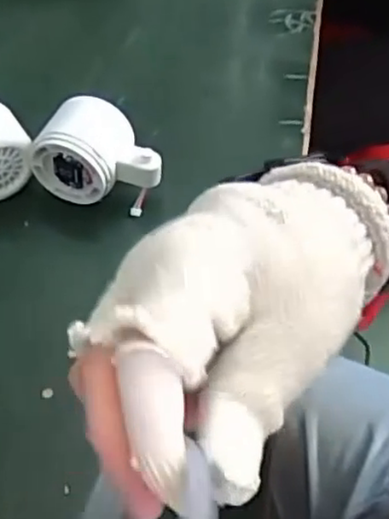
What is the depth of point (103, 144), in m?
0.424
